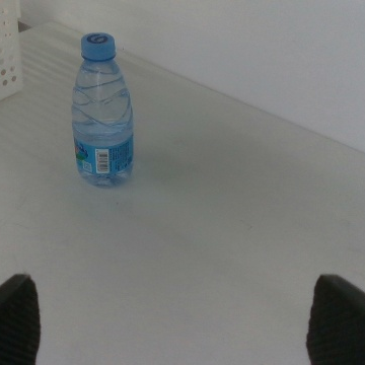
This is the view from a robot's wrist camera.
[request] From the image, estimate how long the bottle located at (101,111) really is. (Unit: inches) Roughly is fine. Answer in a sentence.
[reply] Taking its longest dimension, the bottle located at (101,111) measures about 7 in.
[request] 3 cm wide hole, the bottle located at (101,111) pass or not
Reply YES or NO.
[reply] NO
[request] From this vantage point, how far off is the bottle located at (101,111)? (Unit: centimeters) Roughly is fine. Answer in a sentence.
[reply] From the viewpoint of this photo, the bottle located at (101,111) is 46 cm away.
